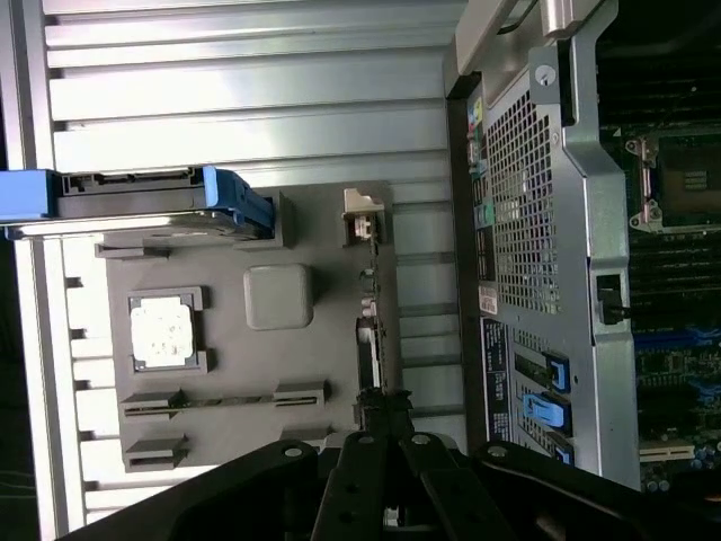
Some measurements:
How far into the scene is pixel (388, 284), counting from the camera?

I'd say 34.0 centimetres.

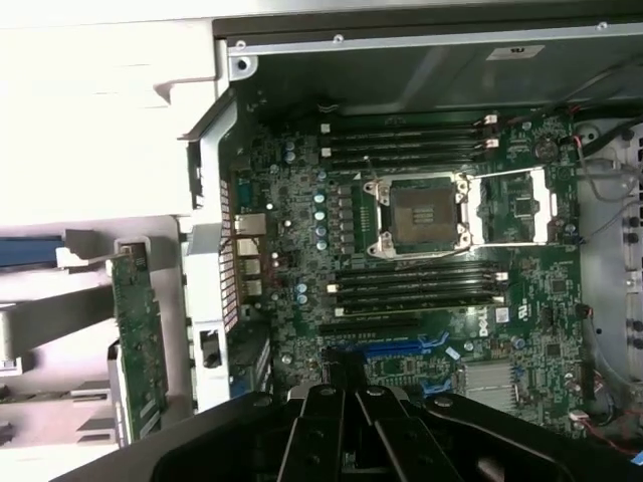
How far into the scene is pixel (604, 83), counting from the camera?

I'd say 30.3 centimetres.

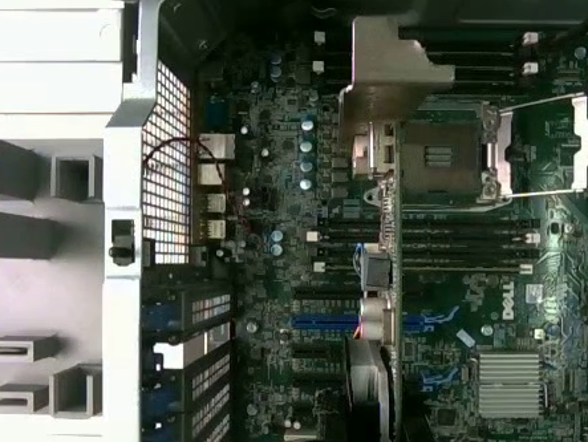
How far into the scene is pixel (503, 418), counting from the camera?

I'd say 34.4 centimetres.

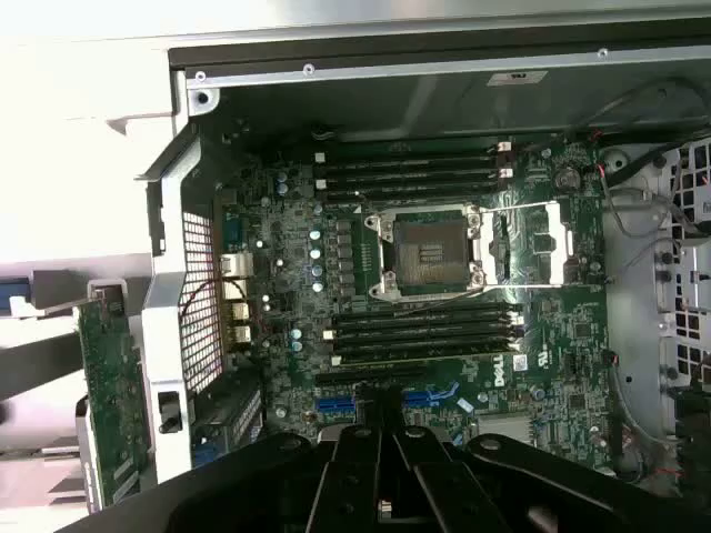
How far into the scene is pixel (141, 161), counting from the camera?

I'd say 20.4 centimetres.

